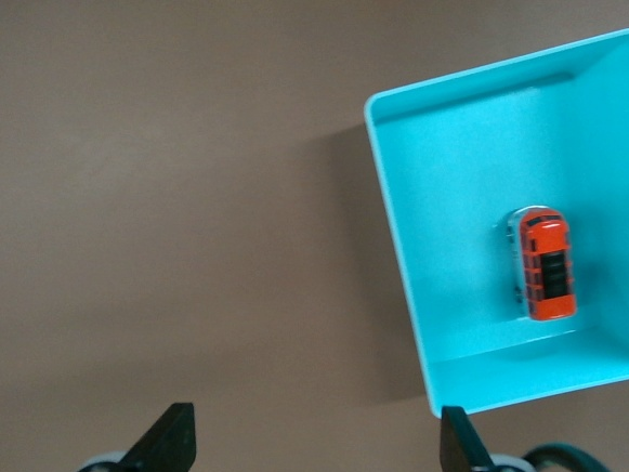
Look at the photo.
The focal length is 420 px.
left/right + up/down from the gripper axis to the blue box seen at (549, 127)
Shift 233 mm to the right and 171 mm up.
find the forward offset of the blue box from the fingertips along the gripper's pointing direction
Around 310 mm forward.
